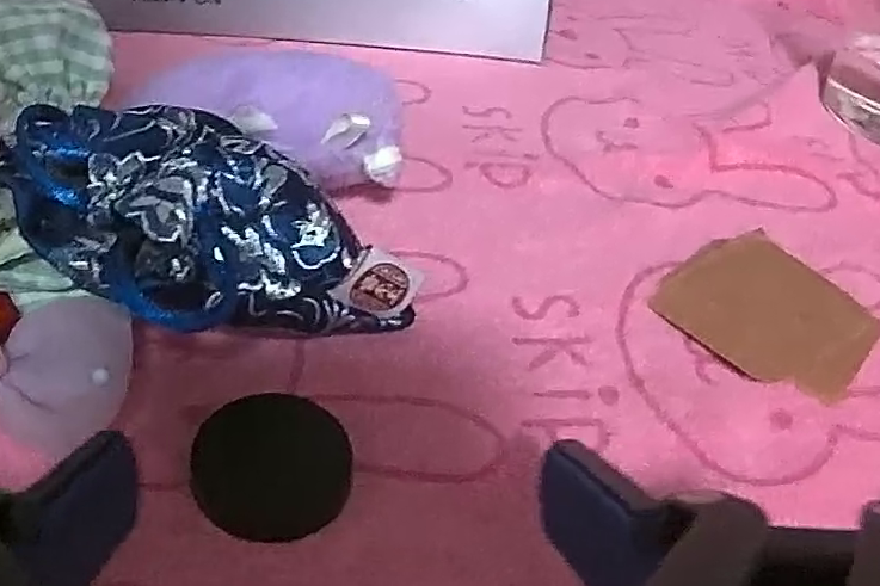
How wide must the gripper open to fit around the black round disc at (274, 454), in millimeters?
33 mm

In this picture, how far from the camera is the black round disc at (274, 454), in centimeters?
17.8 cm

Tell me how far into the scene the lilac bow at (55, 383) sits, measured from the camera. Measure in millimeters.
178 mm

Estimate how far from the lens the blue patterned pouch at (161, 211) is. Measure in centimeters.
16.2 cm

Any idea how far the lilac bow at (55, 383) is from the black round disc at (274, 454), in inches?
1.9 in

